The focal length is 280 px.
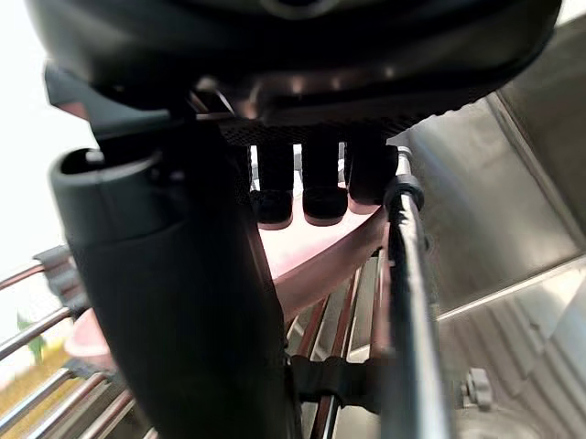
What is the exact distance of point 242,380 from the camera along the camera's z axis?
0.064 meters

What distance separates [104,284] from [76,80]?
0.036 meters

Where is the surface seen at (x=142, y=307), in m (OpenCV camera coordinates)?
(-0.028, 0.016, 0.050)

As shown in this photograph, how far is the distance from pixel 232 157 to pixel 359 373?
0.341ft

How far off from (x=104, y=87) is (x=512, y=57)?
0.072 metres

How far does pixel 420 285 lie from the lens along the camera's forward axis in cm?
6.2

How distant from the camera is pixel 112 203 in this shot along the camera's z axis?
0.145 ft

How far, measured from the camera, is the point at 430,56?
46mm

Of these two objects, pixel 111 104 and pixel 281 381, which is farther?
pixel 281 381

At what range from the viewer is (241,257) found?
0.201 ft

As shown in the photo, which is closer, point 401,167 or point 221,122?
point 221,122

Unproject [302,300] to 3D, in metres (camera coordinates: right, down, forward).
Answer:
(0.001, 0.030, 0.107)

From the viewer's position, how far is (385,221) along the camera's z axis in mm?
117

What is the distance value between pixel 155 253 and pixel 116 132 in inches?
0.91

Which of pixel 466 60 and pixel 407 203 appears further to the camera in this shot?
pixel 407 203

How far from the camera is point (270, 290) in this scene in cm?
7.5

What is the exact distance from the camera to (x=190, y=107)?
0.055m

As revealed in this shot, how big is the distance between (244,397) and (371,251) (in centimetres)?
7.4

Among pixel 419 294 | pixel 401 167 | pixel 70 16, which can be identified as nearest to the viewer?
pixel 70 16

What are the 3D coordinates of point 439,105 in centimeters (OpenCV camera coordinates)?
(3.1, -2.5, 6.1)

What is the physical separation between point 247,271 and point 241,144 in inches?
2.08

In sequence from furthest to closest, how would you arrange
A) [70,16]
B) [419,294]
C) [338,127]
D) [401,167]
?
1. [401,167]
2. [338,127]
3. [419,294]
4. [70,16]

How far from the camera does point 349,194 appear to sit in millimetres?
118
